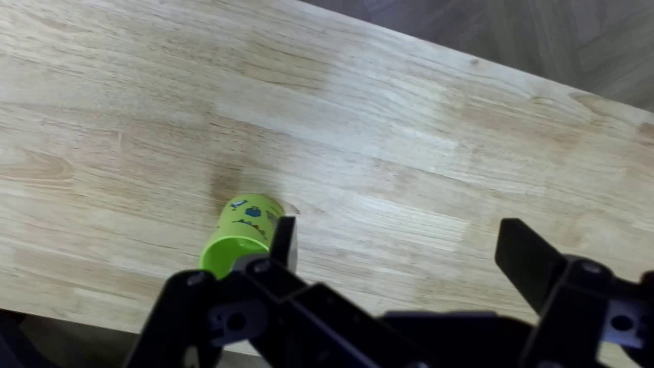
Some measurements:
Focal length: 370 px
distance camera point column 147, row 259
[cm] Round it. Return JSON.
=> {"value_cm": 51}
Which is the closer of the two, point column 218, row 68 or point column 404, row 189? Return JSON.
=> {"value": "point column 218, row 68"}
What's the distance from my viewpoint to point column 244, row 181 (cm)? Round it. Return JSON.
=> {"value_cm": 46}
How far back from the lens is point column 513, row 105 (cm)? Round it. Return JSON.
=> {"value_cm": 42}
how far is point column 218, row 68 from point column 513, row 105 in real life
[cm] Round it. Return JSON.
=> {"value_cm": 33}
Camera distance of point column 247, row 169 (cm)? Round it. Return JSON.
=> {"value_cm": 46}
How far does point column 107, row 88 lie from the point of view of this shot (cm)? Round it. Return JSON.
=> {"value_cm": 41}
